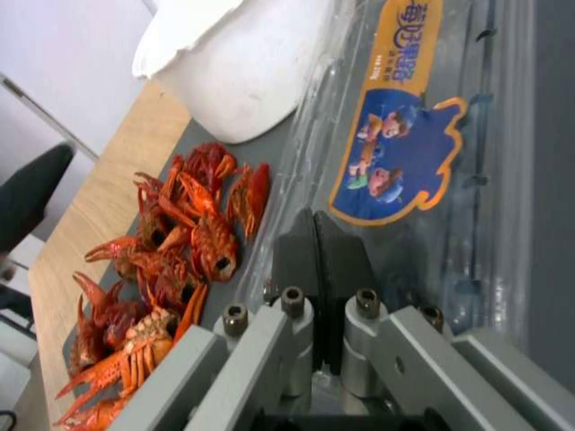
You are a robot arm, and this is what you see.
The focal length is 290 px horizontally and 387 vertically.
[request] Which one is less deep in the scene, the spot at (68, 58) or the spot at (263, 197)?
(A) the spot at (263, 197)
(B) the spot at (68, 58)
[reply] A
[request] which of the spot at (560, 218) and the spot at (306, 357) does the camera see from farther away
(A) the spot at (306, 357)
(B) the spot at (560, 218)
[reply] B
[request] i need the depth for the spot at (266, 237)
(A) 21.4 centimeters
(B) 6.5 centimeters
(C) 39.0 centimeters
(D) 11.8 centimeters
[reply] A
